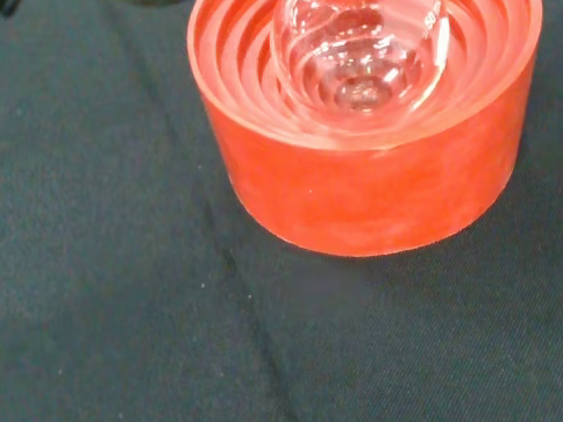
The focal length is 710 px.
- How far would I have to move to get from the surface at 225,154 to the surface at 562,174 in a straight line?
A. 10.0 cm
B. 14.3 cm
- A
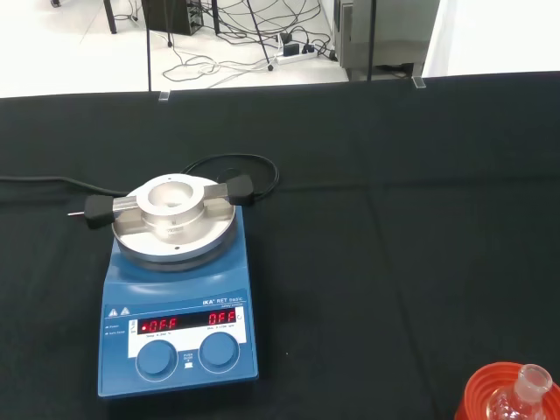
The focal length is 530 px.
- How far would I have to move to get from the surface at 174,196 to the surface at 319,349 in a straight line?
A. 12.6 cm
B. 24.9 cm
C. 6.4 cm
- B
